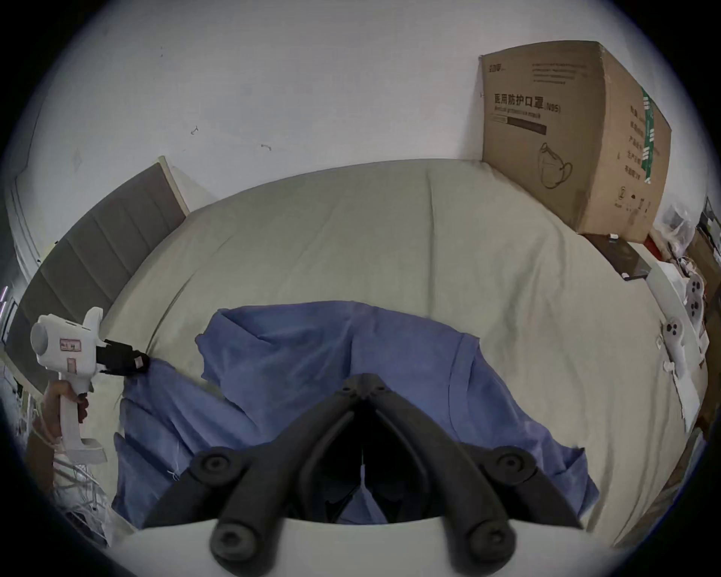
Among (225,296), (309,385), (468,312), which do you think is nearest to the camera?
(309,385)

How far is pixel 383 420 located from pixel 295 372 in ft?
0.509

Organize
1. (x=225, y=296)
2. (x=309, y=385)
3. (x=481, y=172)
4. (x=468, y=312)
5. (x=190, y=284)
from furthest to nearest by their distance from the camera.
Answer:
(x=481, y=172) → (x=190, y=284) → (x=225, y=296) → (x=468, y=312) → (x=309, y=385)

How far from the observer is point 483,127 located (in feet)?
2.072

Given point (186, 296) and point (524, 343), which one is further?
point (186, 296)

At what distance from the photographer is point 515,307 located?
0.224 meters

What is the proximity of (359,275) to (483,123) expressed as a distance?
90.8 centimetres

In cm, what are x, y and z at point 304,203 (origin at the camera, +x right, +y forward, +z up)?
(-15.1, 53.4, 22.9)

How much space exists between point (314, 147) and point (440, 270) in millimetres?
777

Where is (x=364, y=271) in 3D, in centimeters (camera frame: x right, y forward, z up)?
(0.6, 30.7, 2.5)

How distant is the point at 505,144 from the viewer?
1.735 feet

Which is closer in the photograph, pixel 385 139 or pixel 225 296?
pixel 225 296

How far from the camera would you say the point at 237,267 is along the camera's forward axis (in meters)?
0.373

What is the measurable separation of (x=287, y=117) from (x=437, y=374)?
0.960 m

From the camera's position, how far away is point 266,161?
30.31 inches

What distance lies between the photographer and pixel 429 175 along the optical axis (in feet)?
1.905

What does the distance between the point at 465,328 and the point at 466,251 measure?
0.146 m

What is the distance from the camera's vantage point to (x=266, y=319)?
24.3 centimetres

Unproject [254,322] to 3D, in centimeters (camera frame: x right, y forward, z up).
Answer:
(-13.3, 24.3, -4.2)

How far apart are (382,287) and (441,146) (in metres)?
0.802

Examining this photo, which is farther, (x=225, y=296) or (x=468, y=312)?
(x=225, y=296)

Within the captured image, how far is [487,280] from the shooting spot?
0.261 metres

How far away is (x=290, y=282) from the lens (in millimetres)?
315
